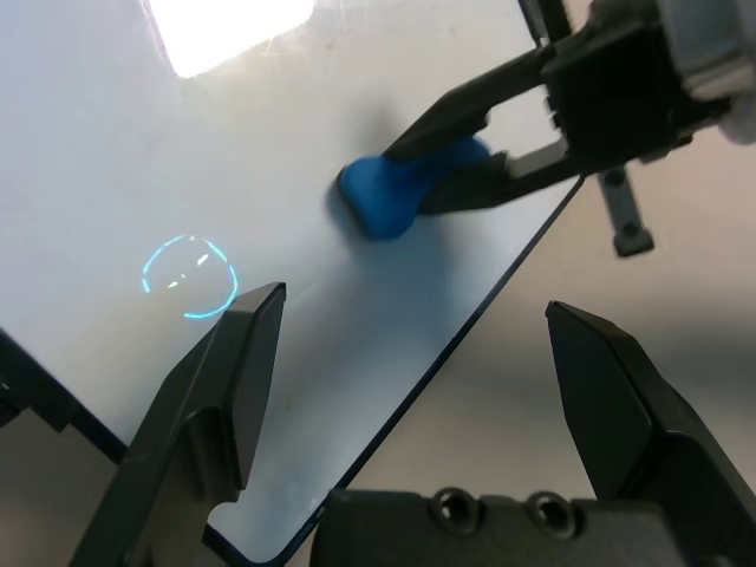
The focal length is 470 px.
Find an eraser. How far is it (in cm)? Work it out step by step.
Pixel: (385, 201)
Edge pixels: (353, 213), (473, 138)
Apparent size = √((473 − 353)² + (213 − 138)²) = 142 px
True size ≈ 6.6 cm
Depth = focal length × true size ÷ apparent size = 470 × 6.6 ÷ 142 = 21.8 cm
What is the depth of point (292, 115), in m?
0.199
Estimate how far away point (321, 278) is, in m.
0.211
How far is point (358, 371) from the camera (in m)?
0.227
